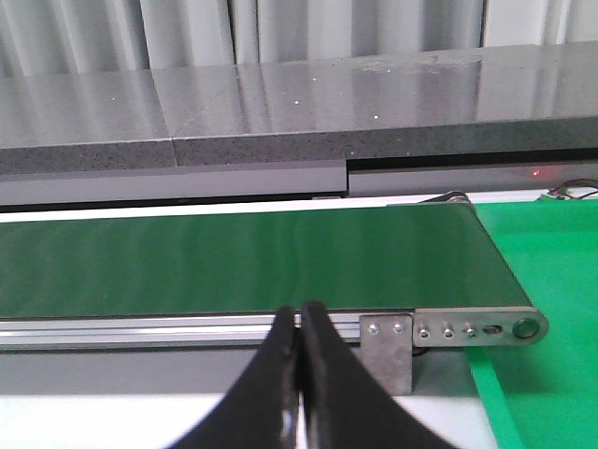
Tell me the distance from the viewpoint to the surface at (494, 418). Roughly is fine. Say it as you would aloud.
twenty-seven centimetres
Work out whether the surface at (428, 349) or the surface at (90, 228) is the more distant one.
the surface at (90, 228)
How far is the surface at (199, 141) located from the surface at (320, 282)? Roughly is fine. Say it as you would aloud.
thirty-two centimetres
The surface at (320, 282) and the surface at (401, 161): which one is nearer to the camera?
the surface at (320, 282)
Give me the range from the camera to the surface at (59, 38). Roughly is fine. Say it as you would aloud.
one hundred twenty-three centimetres
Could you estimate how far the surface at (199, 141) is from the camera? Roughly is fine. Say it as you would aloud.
fifty-eight centimetres
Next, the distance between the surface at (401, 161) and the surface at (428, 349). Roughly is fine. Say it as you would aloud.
thirty-four centimetres
